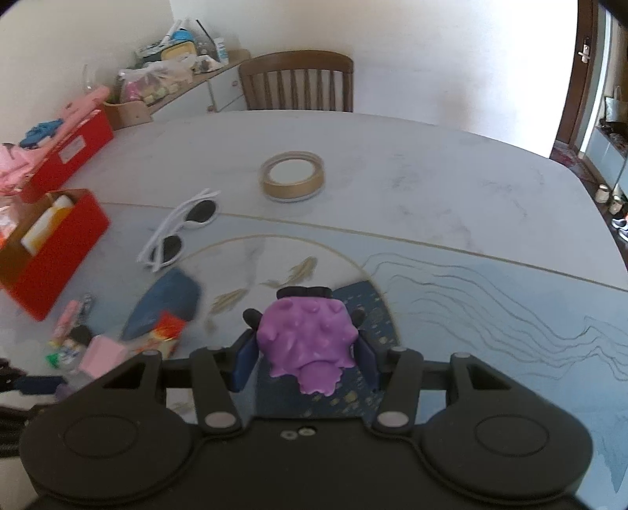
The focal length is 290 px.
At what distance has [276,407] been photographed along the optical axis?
18.8 centimetres

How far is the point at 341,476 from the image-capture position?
0.04 m

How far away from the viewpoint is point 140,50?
0.71 meters

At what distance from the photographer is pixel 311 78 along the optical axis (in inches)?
37.35

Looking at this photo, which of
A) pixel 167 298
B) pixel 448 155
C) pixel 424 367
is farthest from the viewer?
pixel 448 155

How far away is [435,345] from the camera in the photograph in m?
0.20

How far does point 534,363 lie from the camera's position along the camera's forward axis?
0.18m

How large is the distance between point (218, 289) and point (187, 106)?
0.78 meters

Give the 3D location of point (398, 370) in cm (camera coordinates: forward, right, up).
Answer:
(8.2, 2.7, -3.1)

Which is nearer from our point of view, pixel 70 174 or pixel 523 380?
pixel 523 380

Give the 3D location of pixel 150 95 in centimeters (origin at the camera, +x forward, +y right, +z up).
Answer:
(64.4, -45.6, 50.2)

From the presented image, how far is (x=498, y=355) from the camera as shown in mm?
189

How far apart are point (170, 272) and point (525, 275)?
0.36 meters

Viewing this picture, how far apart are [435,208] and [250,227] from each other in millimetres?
203

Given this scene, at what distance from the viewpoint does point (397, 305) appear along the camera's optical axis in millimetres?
229

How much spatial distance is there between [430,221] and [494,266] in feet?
0.27

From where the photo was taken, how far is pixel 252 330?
133mm

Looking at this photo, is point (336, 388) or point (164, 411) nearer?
point (164, 411)

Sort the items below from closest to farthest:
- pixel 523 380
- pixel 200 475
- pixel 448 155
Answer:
pixel 200 475
pixel 523 380
pixel 448 155

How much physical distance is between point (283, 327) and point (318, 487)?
0.09 metres

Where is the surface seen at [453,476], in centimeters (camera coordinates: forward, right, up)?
(3.7, 2.6, -3.7)

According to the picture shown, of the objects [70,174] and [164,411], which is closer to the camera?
[164,411]

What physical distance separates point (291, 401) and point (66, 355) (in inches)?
8.85
